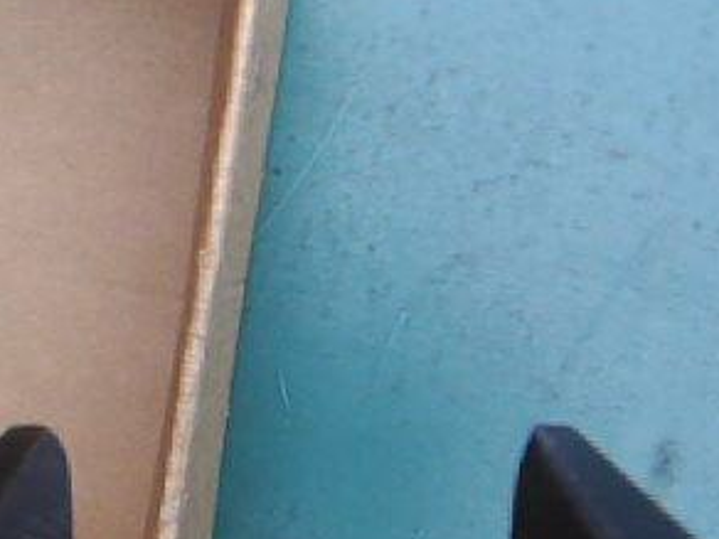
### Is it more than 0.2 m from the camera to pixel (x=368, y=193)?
yes

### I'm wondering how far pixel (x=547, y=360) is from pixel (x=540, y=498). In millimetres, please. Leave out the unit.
205

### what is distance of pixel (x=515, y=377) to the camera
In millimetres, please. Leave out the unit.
312

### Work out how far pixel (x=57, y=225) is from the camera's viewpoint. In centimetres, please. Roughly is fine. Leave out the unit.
31

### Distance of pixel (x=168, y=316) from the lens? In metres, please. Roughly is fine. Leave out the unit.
0.31

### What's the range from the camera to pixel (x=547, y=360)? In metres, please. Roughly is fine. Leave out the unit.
0.31

